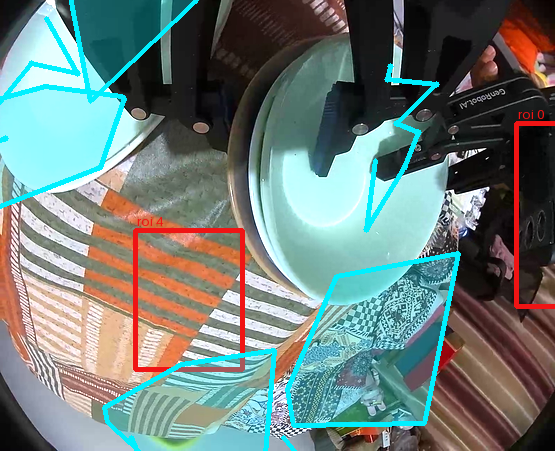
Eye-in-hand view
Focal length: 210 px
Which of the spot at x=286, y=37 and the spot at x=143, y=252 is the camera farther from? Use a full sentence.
Seen from the camera, of the spot at x=286, y=37 and the spot at x=143, y=252 the further one is the spot at x=143, y=252.

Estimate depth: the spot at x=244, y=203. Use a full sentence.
From the lens, the spot at x=244, y=203 is about 88 mm away.

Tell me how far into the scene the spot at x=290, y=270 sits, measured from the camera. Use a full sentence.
The estimated depth of the spot at x=290, y=270 from the camera is 98 mm.

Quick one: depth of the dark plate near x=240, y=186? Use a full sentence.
The range from the camera to the dark plate near x=240, y=186 is 85 mm.

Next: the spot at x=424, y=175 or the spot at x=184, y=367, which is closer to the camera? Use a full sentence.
Of the spot at x=424, y=175 and the spot at x=184, y=367, the one in front from the camera's view is the spot at x=424, y=175.

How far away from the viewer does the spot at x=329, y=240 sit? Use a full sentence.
The z-distance from the camera to the spot at x=329, y=240 is 140 mm.

